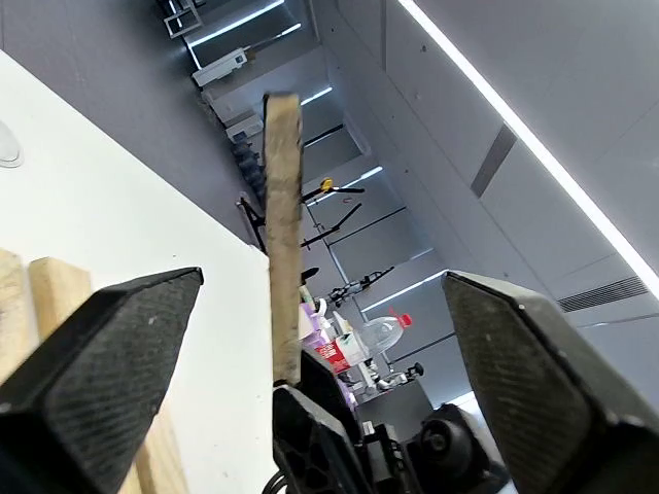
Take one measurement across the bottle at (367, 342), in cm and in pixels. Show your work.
True size ≈ 7.8 cm
Edges: (360, 328), (374, 355)
Size in pixels = √((374 - 360)² + (355 - 328)²) = 30 px
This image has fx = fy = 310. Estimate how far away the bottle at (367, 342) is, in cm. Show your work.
Depth = focal length × true size / size in pixels = 310 × 7.8 / 30 = 80.6 cm
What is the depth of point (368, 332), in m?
0.82
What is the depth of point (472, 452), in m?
0.16
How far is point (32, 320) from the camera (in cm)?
21.1
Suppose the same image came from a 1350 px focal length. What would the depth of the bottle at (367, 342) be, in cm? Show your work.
Depth = focal length × true size / size in pixels = 1350 × 7.8 / 30 = 351.0 cm
